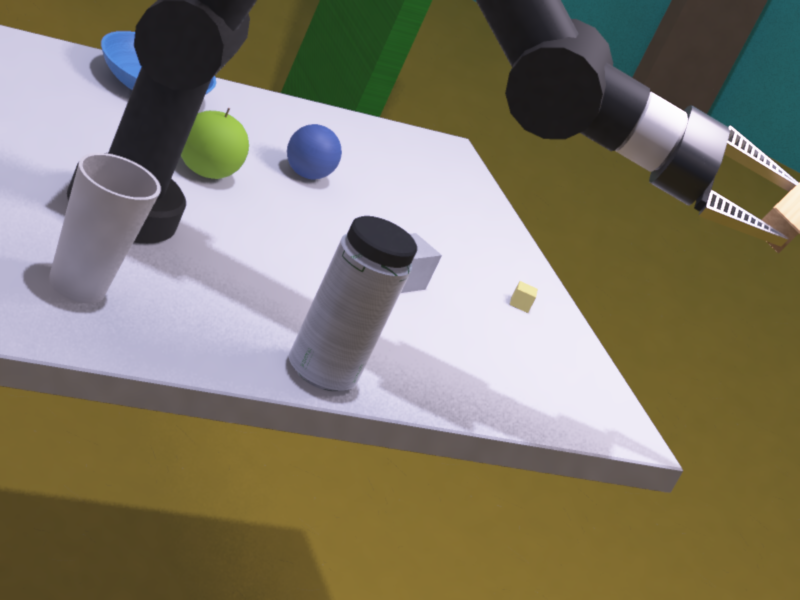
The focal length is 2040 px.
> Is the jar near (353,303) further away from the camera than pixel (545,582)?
No.
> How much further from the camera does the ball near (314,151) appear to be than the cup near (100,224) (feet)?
Close to 1.3 feet.
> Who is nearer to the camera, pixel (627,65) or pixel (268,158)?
Pixel (268,158) is nearer the lens.
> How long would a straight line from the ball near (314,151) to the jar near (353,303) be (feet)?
Roughly 1.3 feet in a straight line.
